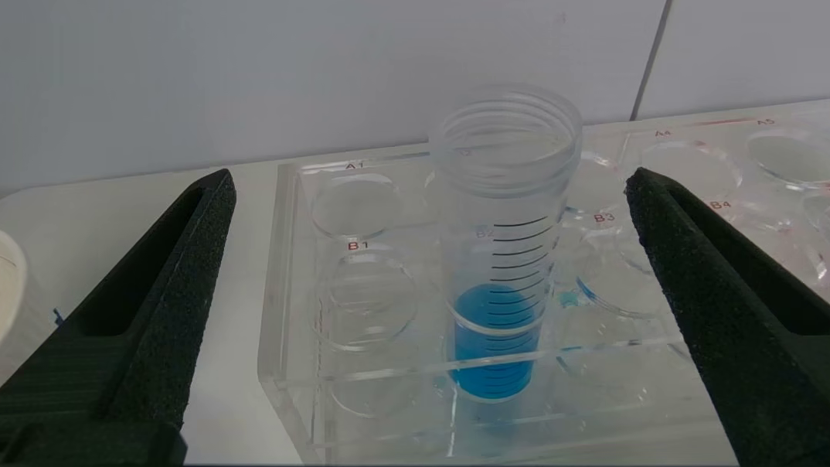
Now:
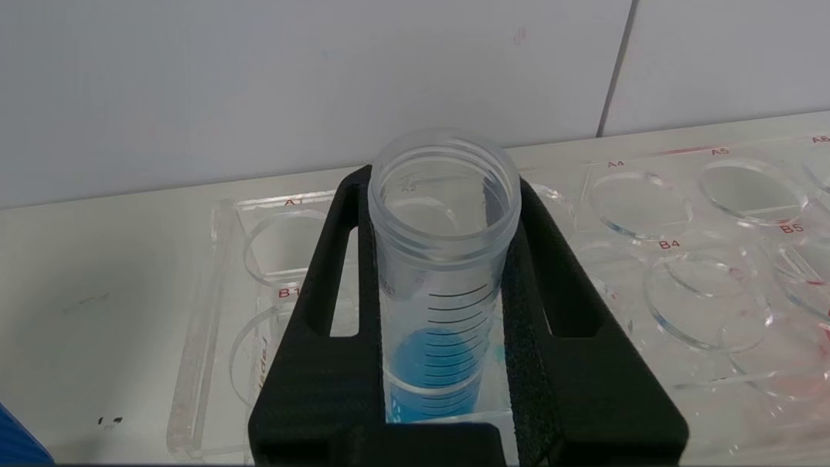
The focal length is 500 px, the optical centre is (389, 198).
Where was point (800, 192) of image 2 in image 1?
out of view
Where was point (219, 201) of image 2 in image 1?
[280, 168]
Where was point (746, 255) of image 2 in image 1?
[795, 216]
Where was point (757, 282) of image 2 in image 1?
[807, 241]
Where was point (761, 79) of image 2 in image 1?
[807, 50]
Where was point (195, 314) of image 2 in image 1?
[267, 267]
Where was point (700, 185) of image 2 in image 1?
[747, 152]
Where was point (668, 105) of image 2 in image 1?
[713, 76]
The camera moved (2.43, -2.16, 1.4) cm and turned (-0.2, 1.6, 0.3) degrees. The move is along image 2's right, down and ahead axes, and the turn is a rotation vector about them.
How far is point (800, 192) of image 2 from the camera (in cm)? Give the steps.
Same point in image 1: out of view, so can't triangulate
Depth ≈ 27.7 cm
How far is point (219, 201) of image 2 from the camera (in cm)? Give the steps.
Same point in image 1: (280, 168)
Lens distortion: small
Corrected for the turn = (280, 168) rotated by (0.2, -1.6, -0.3) degrees = (265, 167)
Parallax in x = 265 − 219 = 46 px
Pixels from centre = 265 − 389 = -124 px
Depth = (focal length × move right − pixels from centre × move ahead) / parallax = (500 × 2.43 − (-124) × 1.4) / 46 = (1215 − (-173.6)) / 46 = 1388.6 / 46 = 30.2 cm
